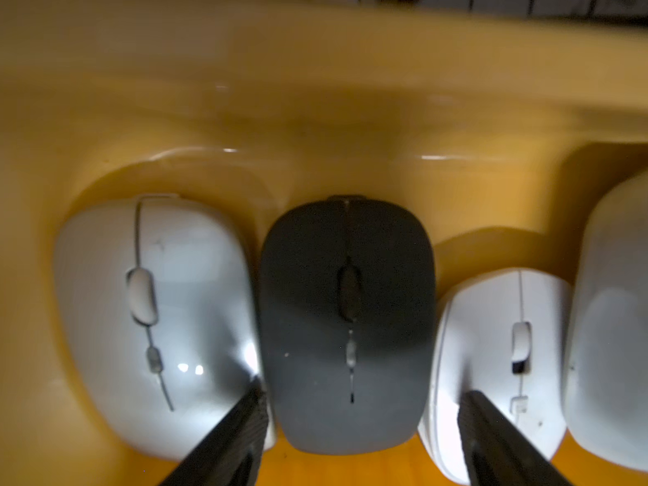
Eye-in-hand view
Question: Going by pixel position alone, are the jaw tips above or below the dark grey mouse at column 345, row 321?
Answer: Below.

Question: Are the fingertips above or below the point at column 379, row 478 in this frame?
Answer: Above.

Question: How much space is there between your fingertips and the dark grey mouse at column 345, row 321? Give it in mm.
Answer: 34 millimeters.

